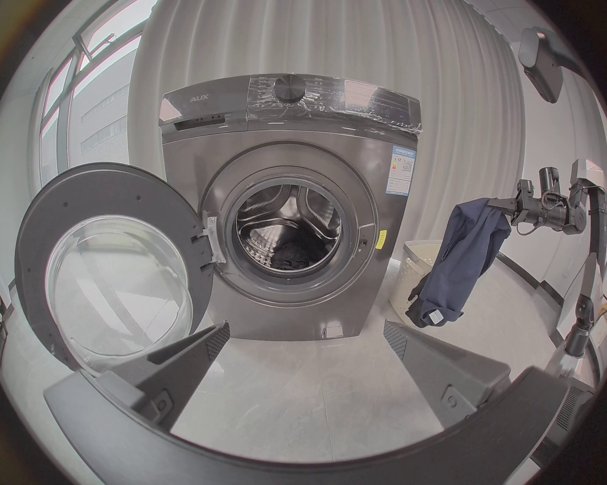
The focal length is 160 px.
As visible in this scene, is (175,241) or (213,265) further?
(213,265)

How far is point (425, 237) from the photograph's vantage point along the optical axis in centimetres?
107.6

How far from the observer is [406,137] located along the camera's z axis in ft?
0.94

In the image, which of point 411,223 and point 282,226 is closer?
point 282,226

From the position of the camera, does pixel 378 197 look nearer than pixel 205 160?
No

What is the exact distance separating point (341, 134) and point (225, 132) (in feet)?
0.76

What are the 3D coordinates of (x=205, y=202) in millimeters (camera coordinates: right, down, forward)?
(-229, -92, 344)

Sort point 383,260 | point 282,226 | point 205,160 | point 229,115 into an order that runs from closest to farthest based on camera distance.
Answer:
point 229,115, point 205,160, point 383,260, point 282,226

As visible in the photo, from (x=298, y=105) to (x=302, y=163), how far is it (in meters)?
0.11

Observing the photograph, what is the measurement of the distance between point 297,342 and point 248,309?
27.1 centimetres

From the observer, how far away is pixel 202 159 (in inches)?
11.57

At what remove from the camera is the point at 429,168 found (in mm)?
821

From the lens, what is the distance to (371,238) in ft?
1.34

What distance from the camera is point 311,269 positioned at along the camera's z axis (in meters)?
0.52

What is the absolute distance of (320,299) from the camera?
19.48 inches

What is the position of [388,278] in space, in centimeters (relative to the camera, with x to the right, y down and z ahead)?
(56.1, 24.7, 99.8)

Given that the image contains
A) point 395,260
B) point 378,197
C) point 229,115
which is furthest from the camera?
point 395,260

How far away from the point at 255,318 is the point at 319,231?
0.43 m

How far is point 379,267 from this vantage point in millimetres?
449

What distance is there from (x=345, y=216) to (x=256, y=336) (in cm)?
55.7

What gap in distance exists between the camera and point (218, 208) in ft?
1.17

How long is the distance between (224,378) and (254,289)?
37.4 centimetres

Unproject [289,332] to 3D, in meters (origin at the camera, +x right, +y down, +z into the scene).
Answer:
(-0.052, 0.341, 0.569)
